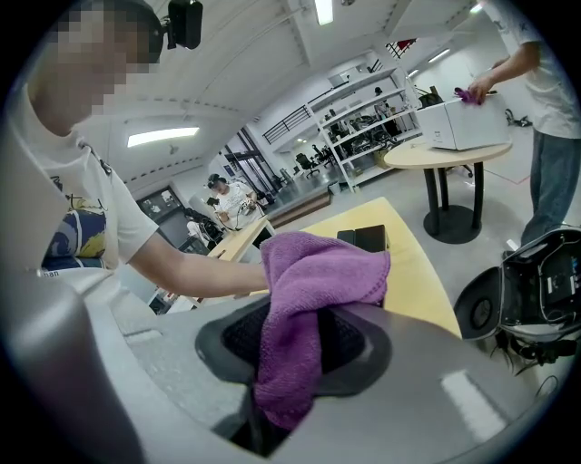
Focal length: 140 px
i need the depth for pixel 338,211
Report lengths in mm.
about 2286 millimeters
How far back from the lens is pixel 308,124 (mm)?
about 6238 millimeters
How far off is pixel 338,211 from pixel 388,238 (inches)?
about 80.5 inches
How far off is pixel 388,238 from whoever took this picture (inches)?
about 13.2 inches
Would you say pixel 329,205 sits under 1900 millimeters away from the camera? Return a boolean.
false
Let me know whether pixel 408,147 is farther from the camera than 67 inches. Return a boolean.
false
